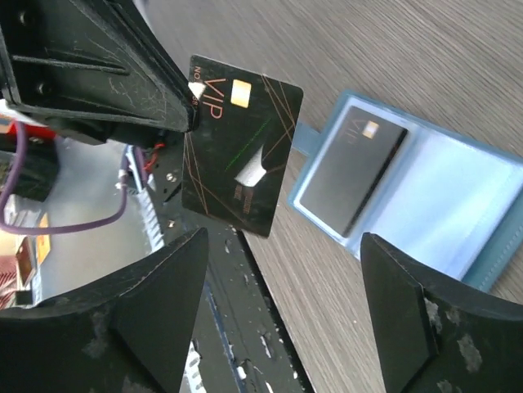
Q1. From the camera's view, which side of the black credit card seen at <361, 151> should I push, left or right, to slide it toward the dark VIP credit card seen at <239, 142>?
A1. Right.

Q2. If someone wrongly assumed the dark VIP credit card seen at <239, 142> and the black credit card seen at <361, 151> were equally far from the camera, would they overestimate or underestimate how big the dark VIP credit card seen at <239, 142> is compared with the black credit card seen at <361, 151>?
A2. Overestimate.

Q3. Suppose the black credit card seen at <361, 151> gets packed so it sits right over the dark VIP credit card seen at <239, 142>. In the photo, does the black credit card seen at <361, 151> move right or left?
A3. Left.

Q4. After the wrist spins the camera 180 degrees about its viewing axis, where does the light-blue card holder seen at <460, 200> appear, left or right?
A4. Left.

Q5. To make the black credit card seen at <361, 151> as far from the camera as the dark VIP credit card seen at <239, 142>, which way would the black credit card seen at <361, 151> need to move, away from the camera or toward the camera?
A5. Toward the camera.

